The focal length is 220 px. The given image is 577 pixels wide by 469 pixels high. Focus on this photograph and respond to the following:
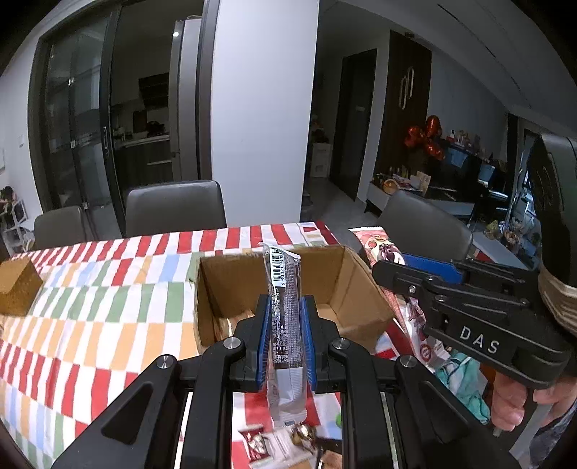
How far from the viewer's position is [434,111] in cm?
190.3

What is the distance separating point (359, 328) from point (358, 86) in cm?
320.5

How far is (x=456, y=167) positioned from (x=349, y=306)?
3.304 meters

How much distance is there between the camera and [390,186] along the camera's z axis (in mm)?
2075

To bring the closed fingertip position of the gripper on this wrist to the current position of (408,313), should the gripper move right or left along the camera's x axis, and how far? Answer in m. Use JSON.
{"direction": "right", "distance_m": 0.079}

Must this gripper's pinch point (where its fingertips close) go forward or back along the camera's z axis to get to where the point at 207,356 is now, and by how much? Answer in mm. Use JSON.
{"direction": "back", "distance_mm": 61}

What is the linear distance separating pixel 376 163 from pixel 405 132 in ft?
1.778

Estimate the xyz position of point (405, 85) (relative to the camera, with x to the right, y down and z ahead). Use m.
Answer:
(1.265, -1.696, 1.640)

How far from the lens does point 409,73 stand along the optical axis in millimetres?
1548

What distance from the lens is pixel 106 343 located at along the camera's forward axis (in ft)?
0.935

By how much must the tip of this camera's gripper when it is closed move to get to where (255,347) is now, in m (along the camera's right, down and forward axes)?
(-0.012, 0.005, -0.051)

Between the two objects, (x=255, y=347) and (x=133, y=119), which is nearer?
(x=255, y=347)

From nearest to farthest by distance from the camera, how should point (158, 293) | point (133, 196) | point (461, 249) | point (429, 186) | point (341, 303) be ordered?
point (341, 303)
point (158, 293)
point (461, 249)
point (133, 196)
point (429, 186)

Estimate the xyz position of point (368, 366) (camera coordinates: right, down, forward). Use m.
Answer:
(0.029, 0.042, 0.066)

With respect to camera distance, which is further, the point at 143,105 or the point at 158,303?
the point at 143,105

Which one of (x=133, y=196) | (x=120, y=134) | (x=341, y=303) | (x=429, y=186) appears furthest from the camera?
(x=120, y=134)

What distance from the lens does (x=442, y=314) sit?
0.244 ft

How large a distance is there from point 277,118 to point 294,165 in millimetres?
327

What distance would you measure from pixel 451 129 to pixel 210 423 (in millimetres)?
3402

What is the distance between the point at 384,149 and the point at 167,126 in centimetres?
302.7

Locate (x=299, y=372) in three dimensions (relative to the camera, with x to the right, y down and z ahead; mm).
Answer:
(7, 69, 107)

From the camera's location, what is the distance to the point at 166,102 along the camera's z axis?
2471 mm

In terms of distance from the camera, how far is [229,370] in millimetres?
68

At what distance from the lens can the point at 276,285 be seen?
12.2cm

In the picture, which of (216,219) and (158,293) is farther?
(216,219)

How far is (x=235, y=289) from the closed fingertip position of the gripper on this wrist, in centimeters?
22.1

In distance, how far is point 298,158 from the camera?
132.4cm
